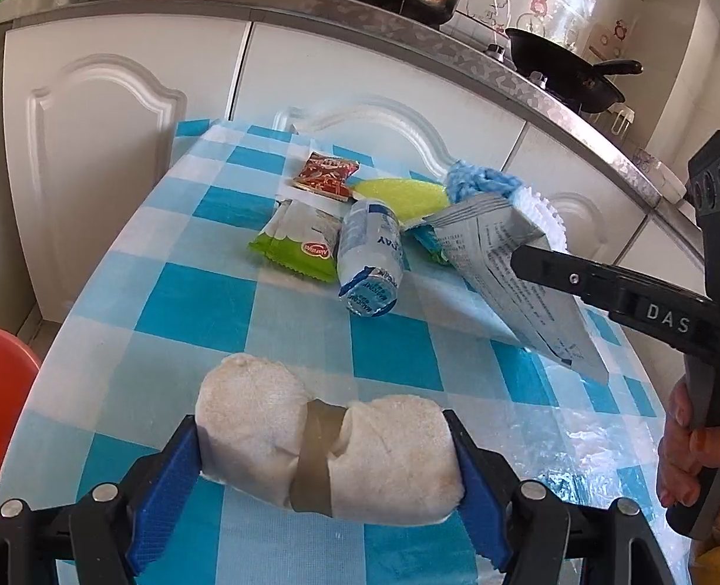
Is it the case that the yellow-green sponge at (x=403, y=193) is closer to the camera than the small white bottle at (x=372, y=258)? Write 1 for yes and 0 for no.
0
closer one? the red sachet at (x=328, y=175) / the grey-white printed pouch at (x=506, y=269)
the grey-white printed pouch
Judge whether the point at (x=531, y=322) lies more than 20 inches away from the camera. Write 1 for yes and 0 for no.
0
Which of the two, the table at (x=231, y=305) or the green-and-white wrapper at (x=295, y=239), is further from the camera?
the green-and-white wrapper
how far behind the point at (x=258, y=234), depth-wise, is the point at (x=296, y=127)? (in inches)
8.0 inches
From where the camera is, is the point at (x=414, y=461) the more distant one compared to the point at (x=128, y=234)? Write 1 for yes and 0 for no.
0
